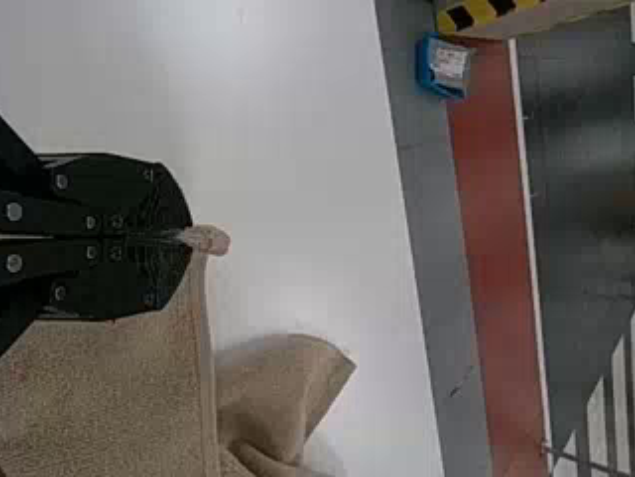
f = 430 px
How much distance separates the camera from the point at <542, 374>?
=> 303 cm.
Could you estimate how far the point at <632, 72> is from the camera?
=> 505 cm.
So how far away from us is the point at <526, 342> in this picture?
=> 281 cm.
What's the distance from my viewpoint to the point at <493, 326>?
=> 246 cm.
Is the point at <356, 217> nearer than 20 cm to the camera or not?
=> Nope.
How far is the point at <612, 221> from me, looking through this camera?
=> 443 cm.
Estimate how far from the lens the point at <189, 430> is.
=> 30 cm.
